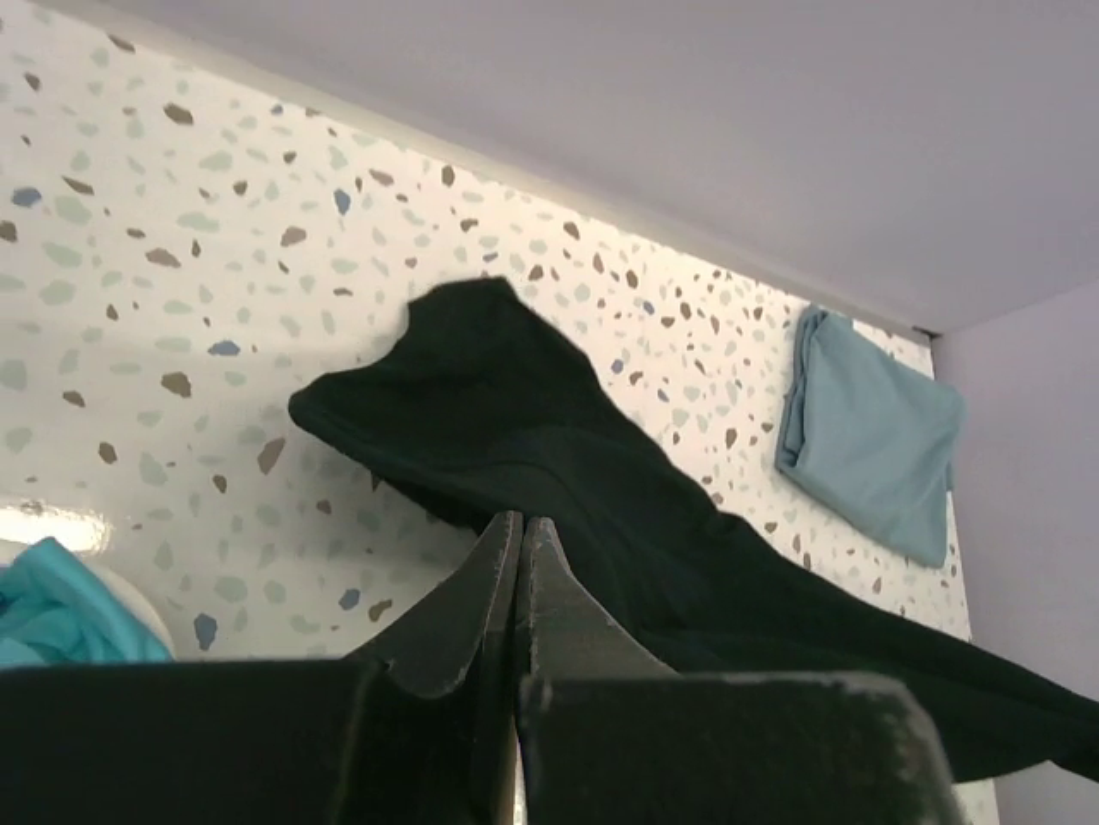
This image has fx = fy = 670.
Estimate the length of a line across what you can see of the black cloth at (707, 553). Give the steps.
Real span ≈ 52.4 cm
Opposite edges: (393, 347), (1029, 766)
Span in the image = √((1029 - 393)² + (766 - 347)²) = 762 px
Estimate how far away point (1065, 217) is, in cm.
69.7
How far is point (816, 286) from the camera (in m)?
0.828
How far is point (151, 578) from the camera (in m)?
0.400
